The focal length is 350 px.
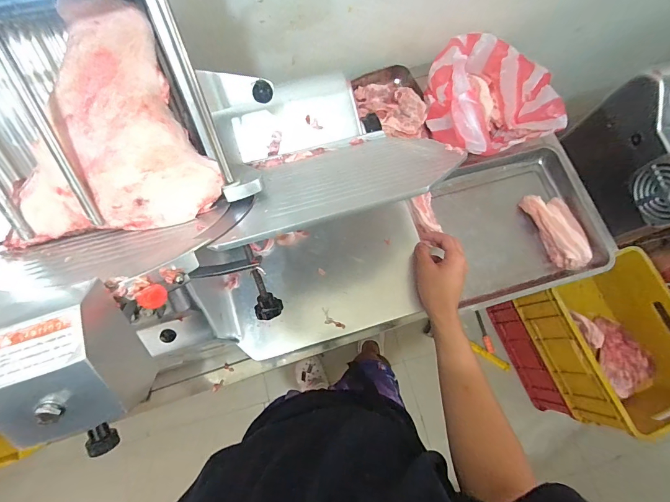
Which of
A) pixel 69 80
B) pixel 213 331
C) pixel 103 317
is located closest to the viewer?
pixel 103 317

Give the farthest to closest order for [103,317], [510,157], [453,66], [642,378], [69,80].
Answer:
[642,378] > [510,157] > [453,66] > [69,80] > [103,317]

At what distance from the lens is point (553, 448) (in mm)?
1347

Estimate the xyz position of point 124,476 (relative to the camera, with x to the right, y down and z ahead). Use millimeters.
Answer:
(-812, 872, 1345)

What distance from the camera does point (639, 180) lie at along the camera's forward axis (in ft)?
2.81

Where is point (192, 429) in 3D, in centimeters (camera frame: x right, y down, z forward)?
(-56.9, 71.6, 139.4)

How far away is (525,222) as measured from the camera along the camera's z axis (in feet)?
2.82

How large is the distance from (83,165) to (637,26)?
153.5 cm

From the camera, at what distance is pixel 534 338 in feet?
4.25

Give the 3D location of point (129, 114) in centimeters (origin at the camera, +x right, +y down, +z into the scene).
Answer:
(-21.8, -14.5, 37.1)

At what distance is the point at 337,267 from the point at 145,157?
1.107ft

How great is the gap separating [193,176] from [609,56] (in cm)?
145.3

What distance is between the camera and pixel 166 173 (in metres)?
0.39

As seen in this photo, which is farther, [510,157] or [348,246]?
[510,157]

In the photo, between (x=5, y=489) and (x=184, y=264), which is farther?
(x=5, y=489)

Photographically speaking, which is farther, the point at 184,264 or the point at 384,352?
the point at 384,352

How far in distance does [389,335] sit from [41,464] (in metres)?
1.49

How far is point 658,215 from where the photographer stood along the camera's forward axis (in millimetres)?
836

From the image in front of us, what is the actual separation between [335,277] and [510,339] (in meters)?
1.17

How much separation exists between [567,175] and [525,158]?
0.11 metres

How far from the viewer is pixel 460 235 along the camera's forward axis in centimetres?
85.6

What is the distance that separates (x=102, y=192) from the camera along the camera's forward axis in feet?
1.26

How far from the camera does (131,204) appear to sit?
1.274 feet
